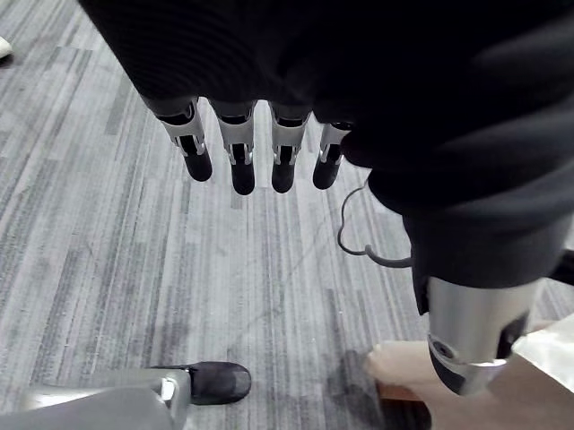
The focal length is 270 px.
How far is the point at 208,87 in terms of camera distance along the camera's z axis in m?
0.080

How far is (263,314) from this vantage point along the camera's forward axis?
574 millimetres

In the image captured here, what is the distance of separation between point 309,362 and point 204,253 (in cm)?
32.0

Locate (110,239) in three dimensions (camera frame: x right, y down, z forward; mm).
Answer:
(-393, 36, 582)

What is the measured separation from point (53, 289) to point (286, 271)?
0.456 metres

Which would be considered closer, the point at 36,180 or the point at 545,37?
the point at 545,37

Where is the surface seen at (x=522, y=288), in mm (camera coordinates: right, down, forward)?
(54, 16, 65)

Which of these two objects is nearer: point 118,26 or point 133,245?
point 118,26

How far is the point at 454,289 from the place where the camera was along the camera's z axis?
0.073 meters

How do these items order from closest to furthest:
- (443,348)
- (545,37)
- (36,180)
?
(545,37), (443,348), (36,180)

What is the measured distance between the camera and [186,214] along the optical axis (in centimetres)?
64.2

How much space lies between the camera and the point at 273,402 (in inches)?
19.97

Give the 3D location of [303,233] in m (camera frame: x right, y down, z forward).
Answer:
(0.023, 0.026, 0.678)

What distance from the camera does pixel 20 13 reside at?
83.9 cm

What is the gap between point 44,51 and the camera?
0.781 metres

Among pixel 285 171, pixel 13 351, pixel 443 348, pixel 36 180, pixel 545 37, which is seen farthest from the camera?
pixel 36 180

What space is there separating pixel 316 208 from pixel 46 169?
641 mm

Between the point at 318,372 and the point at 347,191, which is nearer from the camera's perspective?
the point at 318,372

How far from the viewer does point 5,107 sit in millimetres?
678

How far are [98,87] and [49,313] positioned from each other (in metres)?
0.609

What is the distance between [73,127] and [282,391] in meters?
0.796

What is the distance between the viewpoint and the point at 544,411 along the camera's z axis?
26.1cm

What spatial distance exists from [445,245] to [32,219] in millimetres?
773
